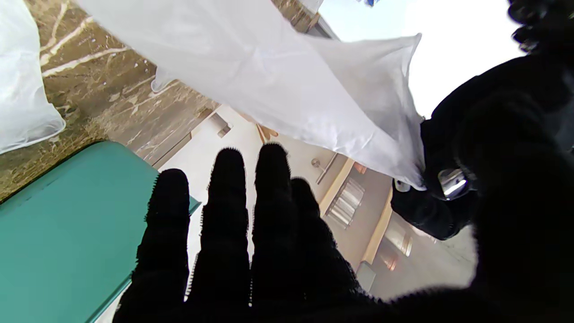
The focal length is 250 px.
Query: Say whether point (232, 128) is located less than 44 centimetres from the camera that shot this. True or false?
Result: false
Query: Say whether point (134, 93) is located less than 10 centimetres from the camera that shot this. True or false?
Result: false
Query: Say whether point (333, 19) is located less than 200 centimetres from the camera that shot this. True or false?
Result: true
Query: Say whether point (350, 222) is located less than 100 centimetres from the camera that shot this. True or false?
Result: true
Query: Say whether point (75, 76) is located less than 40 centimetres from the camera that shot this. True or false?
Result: true
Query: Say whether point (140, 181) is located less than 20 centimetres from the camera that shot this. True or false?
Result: false
